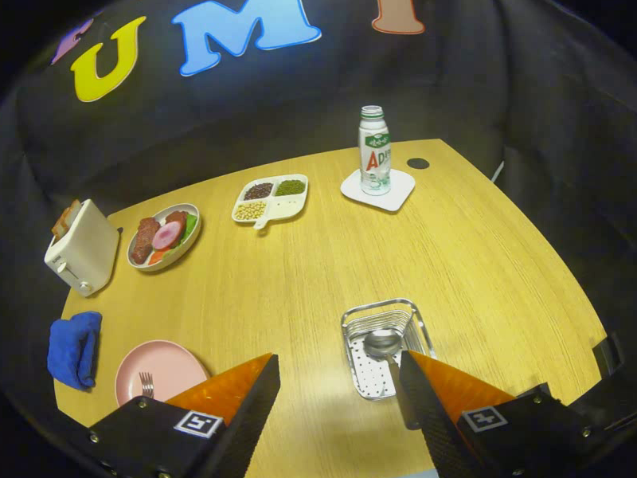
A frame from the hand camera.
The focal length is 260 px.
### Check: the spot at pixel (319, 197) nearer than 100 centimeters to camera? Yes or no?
yes

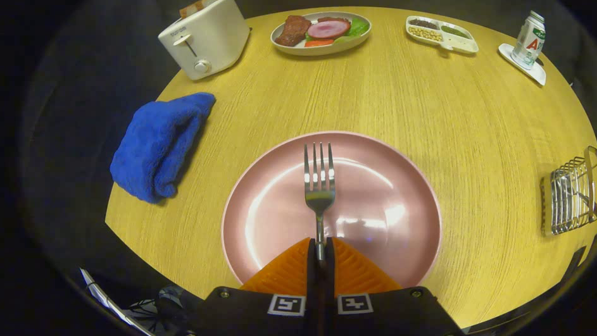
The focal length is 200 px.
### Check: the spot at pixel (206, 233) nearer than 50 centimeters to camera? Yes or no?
yes

